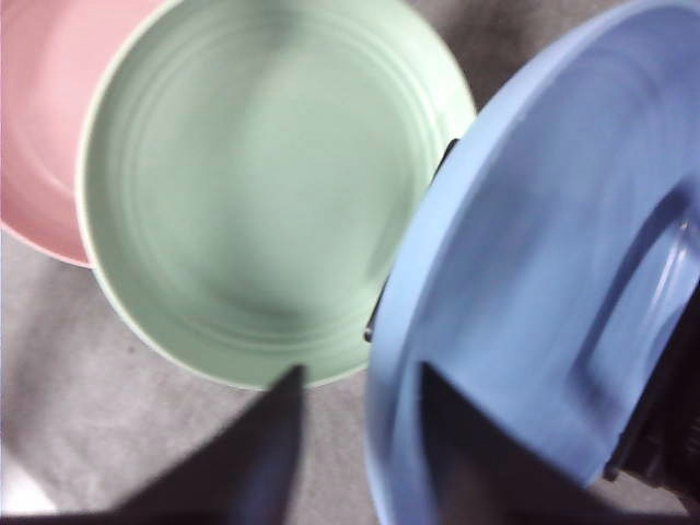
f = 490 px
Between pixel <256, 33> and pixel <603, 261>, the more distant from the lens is pixel <256, 33>.
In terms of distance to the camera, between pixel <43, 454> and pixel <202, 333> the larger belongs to pixel <43, 454>.
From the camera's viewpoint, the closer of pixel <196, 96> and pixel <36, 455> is pixel <196, 96>.
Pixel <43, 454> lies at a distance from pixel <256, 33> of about 16.5 inches.
